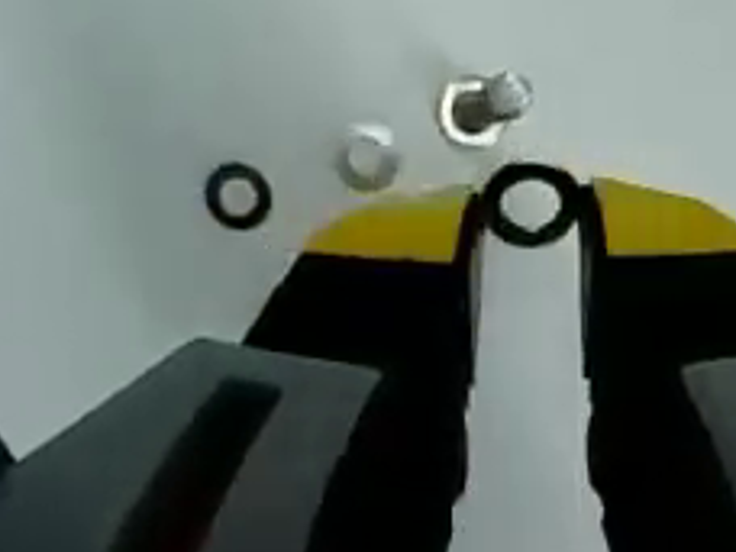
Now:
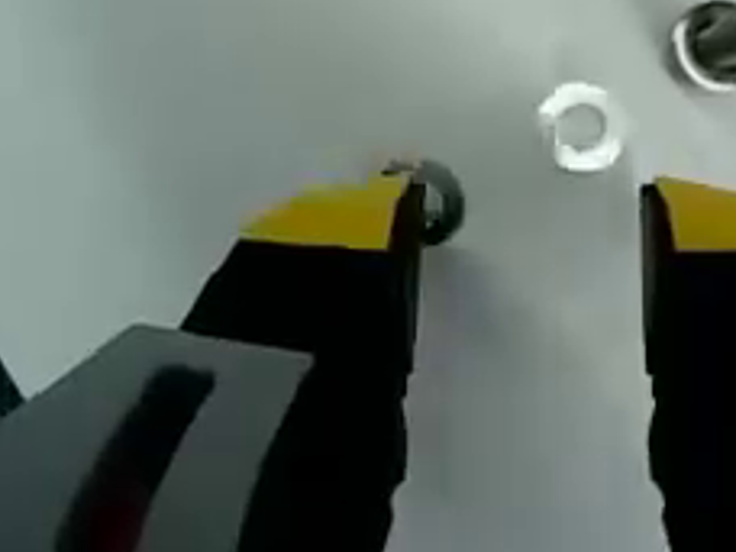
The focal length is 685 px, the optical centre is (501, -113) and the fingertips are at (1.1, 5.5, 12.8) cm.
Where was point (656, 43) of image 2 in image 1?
[430, 101]
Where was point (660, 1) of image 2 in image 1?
[438, 69]
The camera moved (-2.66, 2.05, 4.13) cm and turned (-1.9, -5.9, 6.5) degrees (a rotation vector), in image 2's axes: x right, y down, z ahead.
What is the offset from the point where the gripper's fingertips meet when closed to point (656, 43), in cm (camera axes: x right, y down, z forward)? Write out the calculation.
Match in image 1: (430, 101)
Lens distortion: small
Corrected for the turn = (430, 101) rotated by (1.9, 5.9, -6.5) degrees = (524, 78)
Shift in x = 524 − 656 = -132 px
Pixels from centre = 524 − 501 = 23 px
Depth = (focal length × move right − pixels from centre × move ahead) / shift = (685 × (-2.66) − 23 × 4.13) / (-132) = (-1822.1 − 94.99) / (-132) = -1917.09 / (-132) = 14.5 cm
Right of the camera ≈ 3.4 cm
Down from the camera ≈ 3.4 cm
From the fingertips = (right, down, depth) − fingertips = (3.4, 3.4, 14.5) − (1.1, 5.5, 12.8) = (2.3, -2.1, 1.7) cm
Between the fingers? no
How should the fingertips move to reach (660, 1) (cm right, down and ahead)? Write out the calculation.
Match in image 1: (438, 69)
Lens distortion: small
Corrected for the turn = (438, 69) rotated by (1.9, 5.9, -6.5) degrees = (528, 46)
Shift in x = 528 − 660 = -132 px
Pixels from centre = 528 − 501 = 27 px
Depth = (focal length × move right − pixels from centre × move ahead) / shift = (685 × (-2.66) − 27 × 4.13) / (-132) = (-1822.1 − 111.51) / (-132) = -1933.61 / (-132) = 14.6 cm
Right of the camera = (x − centre x) × depth / focal length = (660 − 501) × 14.6 / 685 = 3.4 cm
Down from the camera = (y − centre y) × depth / focal length = (1 − (-113)) × 14.6 / 685 = 2.4 cm
From the fingertips = (right, down, depth) − fingertips = (3.4, 2.4, 14.6) − (1.1, 5.5, 12.8) = (2.3, -3.1, 1.8) cm
Between the fingers? no
